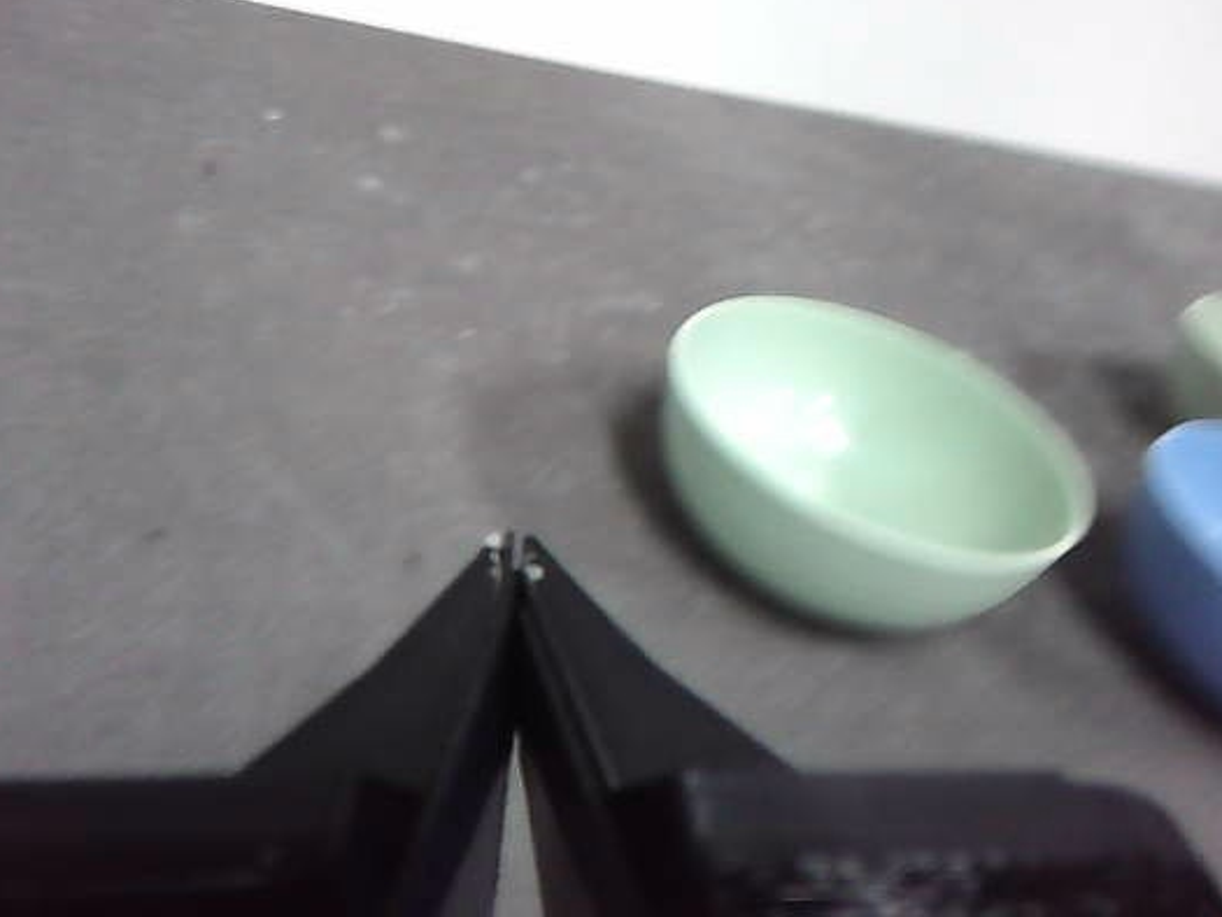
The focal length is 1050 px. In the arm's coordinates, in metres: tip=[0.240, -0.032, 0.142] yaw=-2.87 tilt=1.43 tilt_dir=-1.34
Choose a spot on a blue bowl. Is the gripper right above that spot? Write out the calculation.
Blue bowl: pixel (1188, 557)
Going straight down, the gripper lands: below the image
Gap right in the image ≈ 0.241 m
Gap up in the image ≈ 0.172 m
Image right, in the arm's axes = (cos(yaw), sin(yaw)) = (cos(-2.87), sin(-2.87)) = (-0.963, -0.268)
Image up, in the arm's axes = (-sin(yaw), cos(yaw)) = (0.268, -0.963)
Move = gap right × image right + gap up × image up = 0.241 × (-0.963, -0.268) + 0.172 × (0.268, -0.963) = (-0.186, -0.230) m
Target = tip + move = (0.240, -0.032) + (-0.186, -0.230) = (0.054, -0.262) m
Distance to move = √((-0.186)² + (-0.230)²) = 0.296 m
Lined up (within 0.02 m)? 0.296 ≥ 0.02, so no
